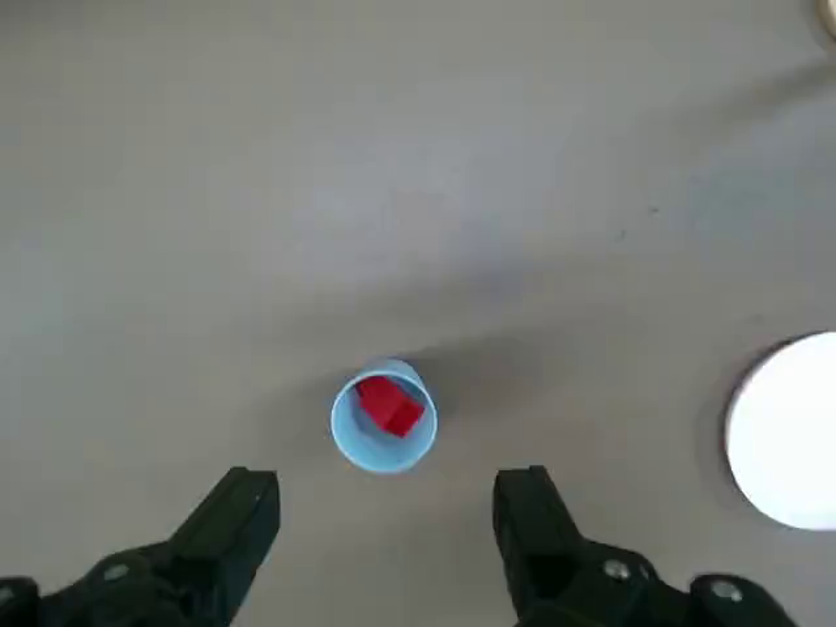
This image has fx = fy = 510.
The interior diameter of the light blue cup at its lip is 7cm.
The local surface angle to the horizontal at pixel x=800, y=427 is 1°.
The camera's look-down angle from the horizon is 82°.
